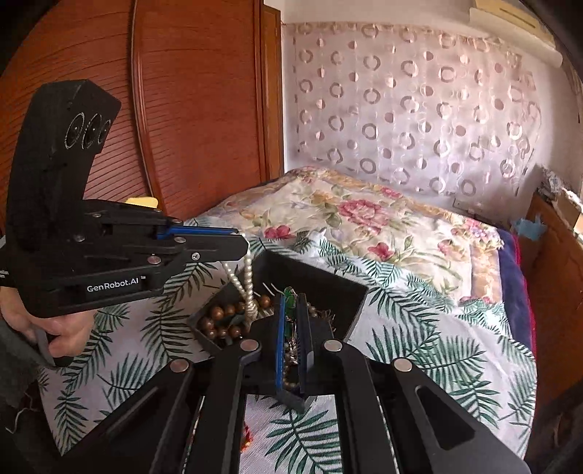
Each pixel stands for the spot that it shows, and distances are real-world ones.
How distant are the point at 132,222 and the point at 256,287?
0.526 feet

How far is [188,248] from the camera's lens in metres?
0.121

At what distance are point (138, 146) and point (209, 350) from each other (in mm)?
865

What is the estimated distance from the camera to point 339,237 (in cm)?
84.4

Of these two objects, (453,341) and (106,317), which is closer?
(453,341)

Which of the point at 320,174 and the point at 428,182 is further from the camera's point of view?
the point at 428,182

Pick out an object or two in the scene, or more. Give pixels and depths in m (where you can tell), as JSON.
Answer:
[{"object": "black tray", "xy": [349, 291], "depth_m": 0.215}, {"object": "pearl necklace", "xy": [248, 278]}, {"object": "leaf-print bedspread", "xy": [418, 328], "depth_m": 0.220}]

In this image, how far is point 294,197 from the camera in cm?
109.0

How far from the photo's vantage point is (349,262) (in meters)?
0.612

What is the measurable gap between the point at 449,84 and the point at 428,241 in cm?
137.3

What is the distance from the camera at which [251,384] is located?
6.5 cm

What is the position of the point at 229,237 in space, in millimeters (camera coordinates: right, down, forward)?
(-40, -5, 142)

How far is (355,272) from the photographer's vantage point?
1.896 ft

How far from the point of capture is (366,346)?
211 millimetres

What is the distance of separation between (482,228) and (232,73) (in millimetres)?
1530

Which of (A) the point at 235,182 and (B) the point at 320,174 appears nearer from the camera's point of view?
(A) the point at 235,182

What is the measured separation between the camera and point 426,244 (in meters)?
0.808

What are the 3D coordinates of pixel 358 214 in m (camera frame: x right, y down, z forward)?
(0.314, -0.145, 1.001)
